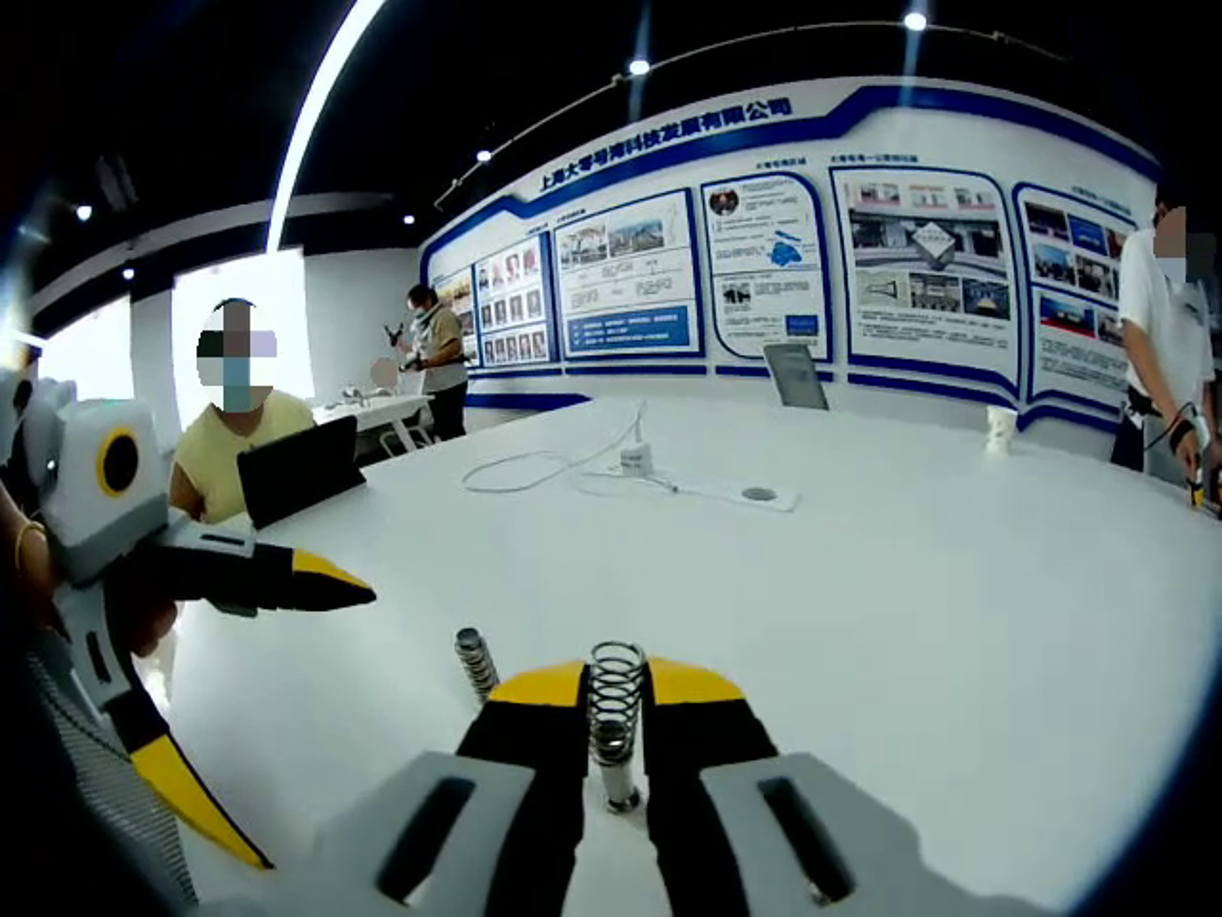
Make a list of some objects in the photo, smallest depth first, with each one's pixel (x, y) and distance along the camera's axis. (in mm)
white power strip: [764, 497], 434 mm
grey laptop: [304, 469], 496 mm
white charger plug: [636, 459], 514 mm
grey laptop: [791, 367], 1253 mm

